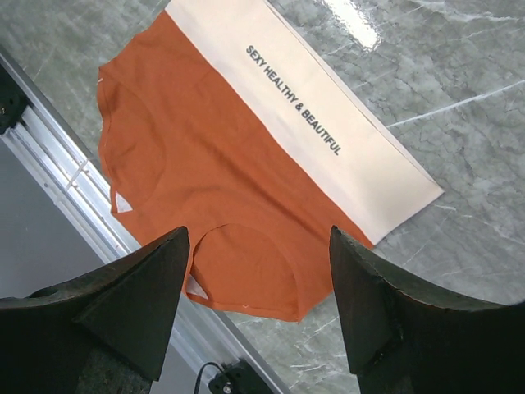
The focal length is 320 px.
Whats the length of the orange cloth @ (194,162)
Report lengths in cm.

33.0

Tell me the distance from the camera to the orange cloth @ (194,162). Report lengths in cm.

33.5

